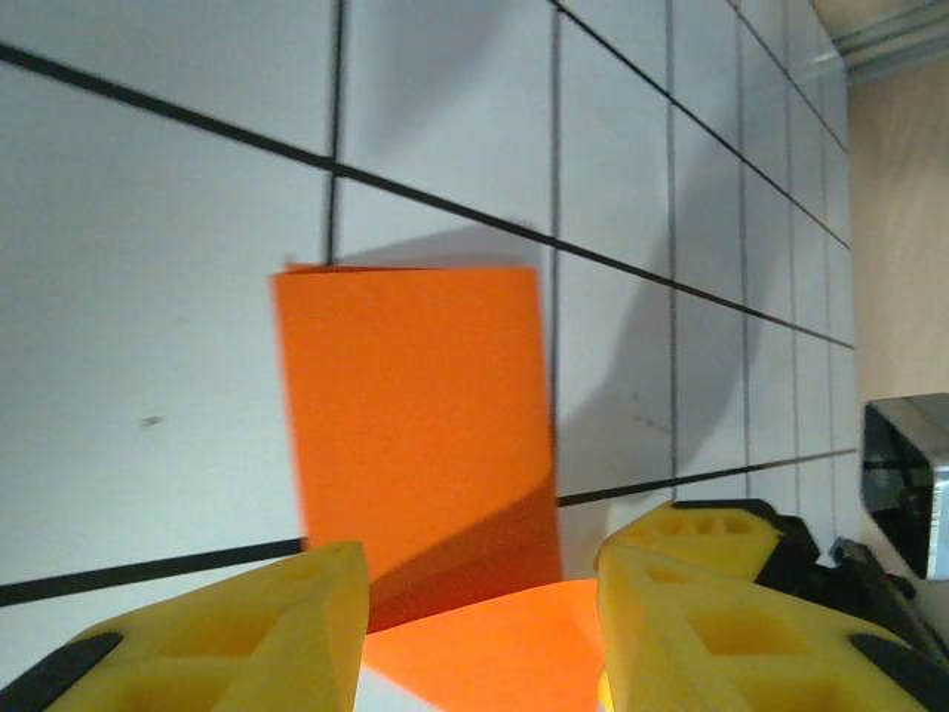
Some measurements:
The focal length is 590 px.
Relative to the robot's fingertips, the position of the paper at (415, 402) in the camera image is higher.
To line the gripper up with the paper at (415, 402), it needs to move 0.019 m left.
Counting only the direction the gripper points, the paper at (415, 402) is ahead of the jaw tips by 0.082 m.
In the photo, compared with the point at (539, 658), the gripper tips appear higher.
